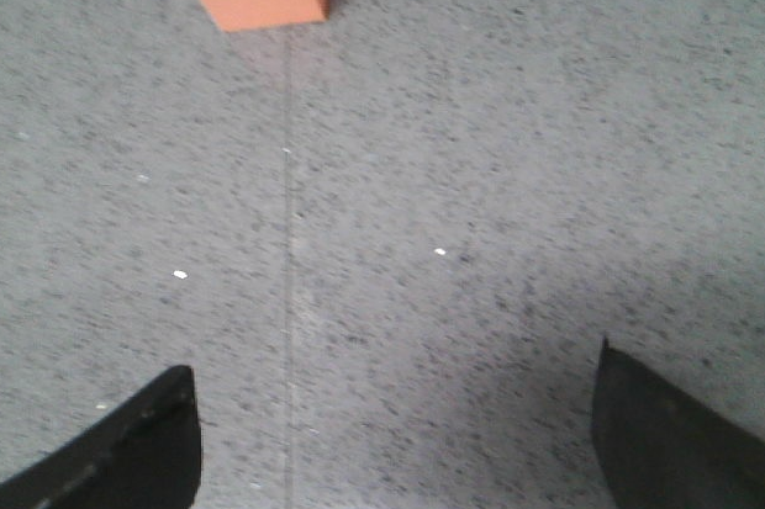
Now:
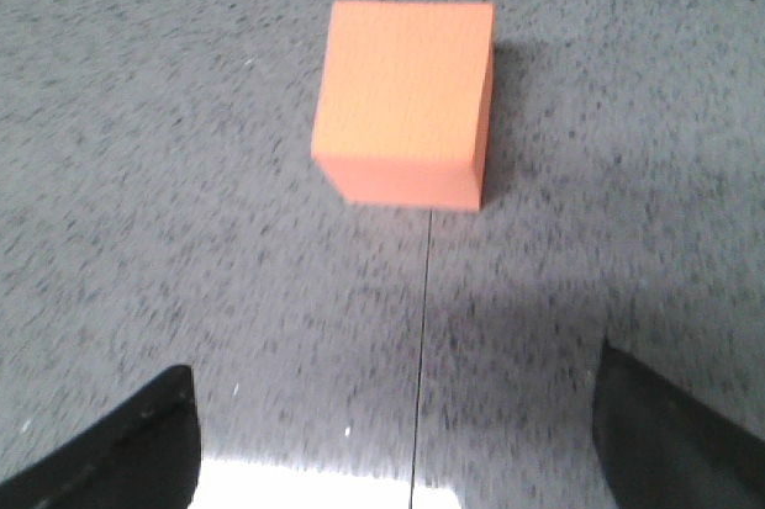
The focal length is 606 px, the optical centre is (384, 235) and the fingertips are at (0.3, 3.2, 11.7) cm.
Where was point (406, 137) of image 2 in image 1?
out of view
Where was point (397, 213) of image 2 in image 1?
[261, 32]
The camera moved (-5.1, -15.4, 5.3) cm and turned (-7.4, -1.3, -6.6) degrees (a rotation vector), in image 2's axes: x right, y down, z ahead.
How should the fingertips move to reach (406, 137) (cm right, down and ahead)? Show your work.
Match in image 1: out of view, so can't triangulate
Estimated depth ~ 21.5 cm
Right of the camera = (x - centre x) * depth / focal length = (406 - 384) * 21.5 / 606 = 0.8 cm
Down from the camera = (y - centre y) * depth / focal length = (137 - 235) * 21.5 / 606 = -3.5 cm
Offset = (right, down, depth) - fingertips = (0.8, -3.5, 21.5) - (0.3, 3.2, 11.7) = (0.5, -6.7, 9.8) cm
Between the fingers? no
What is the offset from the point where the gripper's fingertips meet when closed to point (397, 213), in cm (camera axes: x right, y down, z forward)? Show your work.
Match in image 1: (261, 32)
Lens distortion: small
With the camera's turn undone = (261, 32) rotated by (7.4, 1.3, 6.6) degrees = (299, -71)
Disparity in y = -71 - 213 = -284 px
Pixels from centre = -71 - 235 = -306 px
Depth = (focal length * move down - pixels from centre * move ahead) / disparity = (606 * (-15.4) - (-306) * 5.3) / (-284) = (-9332.4 - (-1621.8)) / (-284) = -7710.6 / (-284) = 27.2 cm
Right of the camera = (x - centre x) * depth / focal length = (397 - 384) * 27.2 / 606 = 0.6 cm
Down from the camera = (y - centre y) * depth / focal length = (213 - 235) * 27.2 / 606 = -1.0 cm
Offset = (right, down, depth) - fingertips = (0.6, -1.0, 27.2) - (0.3, 3.2, 11.7) = (0.3, -4.2, 15.5) cm
Between the fingers? no
